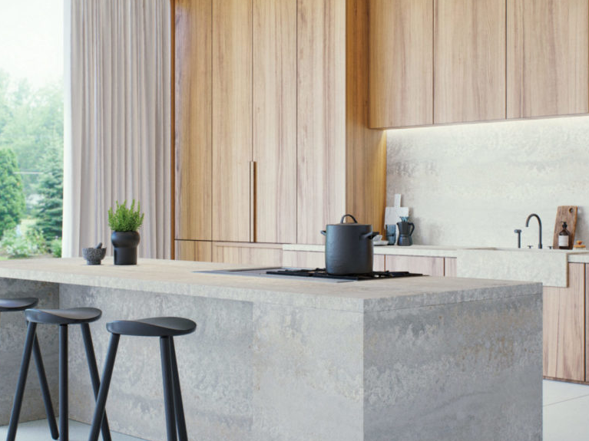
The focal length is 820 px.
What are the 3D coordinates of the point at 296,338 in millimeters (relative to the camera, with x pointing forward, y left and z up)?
(2499, -7, -357)

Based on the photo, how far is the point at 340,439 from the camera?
2.35 metres

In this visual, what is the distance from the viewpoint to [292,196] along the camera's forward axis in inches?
246

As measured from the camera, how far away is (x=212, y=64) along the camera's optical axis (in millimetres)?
6828

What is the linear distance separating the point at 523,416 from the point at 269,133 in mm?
3899

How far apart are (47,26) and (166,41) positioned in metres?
3.56

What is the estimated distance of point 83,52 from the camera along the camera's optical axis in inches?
260

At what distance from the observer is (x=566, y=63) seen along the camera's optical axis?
5011 millimetres

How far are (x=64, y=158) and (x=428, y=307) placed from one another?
15.1 feet

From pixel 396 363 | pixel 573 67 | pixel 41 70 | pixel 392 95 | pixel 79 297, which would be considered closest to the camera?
pixel 396 363

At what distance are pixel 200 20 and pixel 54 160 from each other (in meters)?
3.85

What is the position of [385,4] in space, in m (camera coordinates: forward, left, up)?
(5.90, -0.66, 1.56)

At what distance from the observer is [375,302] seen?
2.32m

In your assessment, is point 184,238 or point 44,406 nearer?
point 44,406

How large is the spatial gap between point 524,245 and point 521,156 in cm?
61

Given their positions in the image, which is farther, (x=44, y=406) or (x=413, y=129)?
(x=413, y=129)

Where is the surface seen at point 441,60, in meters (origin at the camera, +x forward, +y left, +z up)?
(5.59, -1.00, 1.09)

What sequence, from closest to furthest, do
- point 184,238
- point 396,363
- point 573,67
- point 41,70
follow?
point 396,363 < point 573,67 < point 184,238 < point 41,70

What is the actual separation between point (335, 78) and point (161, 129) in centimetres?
187

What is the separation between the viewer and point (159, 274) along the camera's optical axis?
3221 mm

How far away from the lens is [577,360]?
4.83 meters

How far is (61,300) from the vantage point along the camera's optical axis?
13.5 feet
